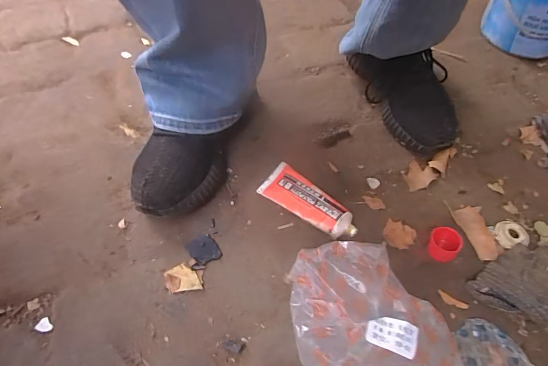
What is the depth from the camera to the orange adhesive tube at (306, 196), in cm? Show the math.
Edges: (269, 175), (351, 237)
True span across the view ≈ 12.9 cm
Span in pixels = √((351 − 269)² + (237 − 175)²) = 103 px
Focal length ≈ 380 px
Distance from the camera = focal length × true span / span in pixels = 380 × 12.9 / 103 = 47.6 cm
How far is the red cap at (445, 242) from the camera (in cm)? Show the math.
Edges: (444, 226), (444, 262)
True span across the view ≈ 4.4 cm
Span in pixels = 262 − 226 = 36 px
Distance from the camera = focal length × true span / span in pixels = 380 × 4.4 / 36 = 46.4 cm
